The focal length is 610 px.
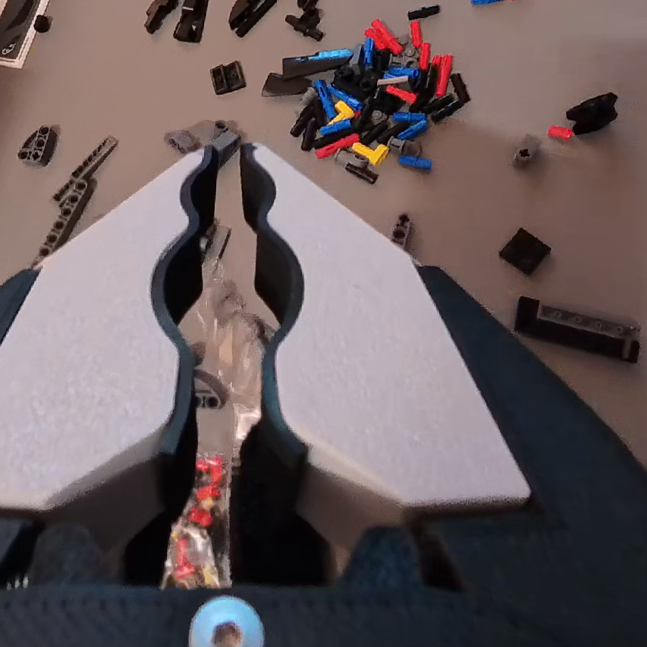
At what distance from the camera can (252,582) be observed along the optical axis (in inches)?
11.11

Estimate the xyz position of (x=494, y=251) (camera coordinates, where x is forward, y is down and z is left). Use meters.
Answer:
(0.300, -0.037, -0.078)

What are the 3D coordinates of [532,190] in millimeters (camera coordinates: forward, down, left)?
(303, -67, -98)

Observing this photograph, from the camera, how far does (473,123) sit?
31.0 cm

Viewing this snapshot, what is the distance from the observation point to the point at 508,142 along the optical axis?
0.307m

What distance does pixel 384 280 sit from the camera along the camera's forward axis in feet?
0.314

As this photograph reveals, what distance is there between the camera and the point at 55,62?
0.327 meters

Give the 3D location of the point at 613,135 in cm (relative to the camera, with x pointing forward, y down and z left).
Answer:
(30.5, -9.4, -13.7)

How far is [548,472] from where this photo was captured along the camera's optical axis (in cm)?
7.4

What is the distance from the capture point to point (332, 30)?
1.056 feet

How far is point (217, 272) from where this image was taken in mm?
303

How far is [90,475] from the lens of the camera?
2.62 inches
